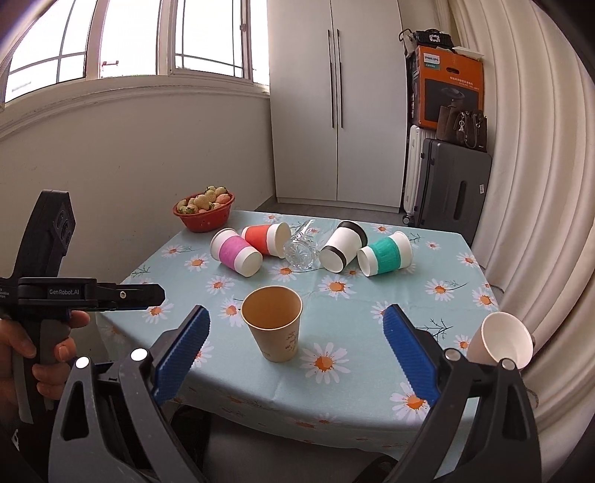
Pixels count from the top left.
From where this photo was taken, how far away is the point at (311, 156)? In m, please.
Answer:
I'd estimate 1.636 m.
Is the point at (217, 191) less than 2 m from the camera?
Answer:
yes
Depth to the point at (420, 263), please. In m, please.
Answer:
0.440 m from the camera.
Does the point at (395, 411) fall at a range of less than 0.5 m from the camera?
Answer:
yes
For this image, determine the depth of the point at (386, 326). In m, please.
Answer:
0.107 m or so.
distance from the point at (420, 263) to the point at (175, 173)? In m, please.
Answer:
Around 0.965 m, point to point.
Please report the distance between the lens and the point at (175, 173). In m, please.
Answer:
I'd estimate 0.865 m.
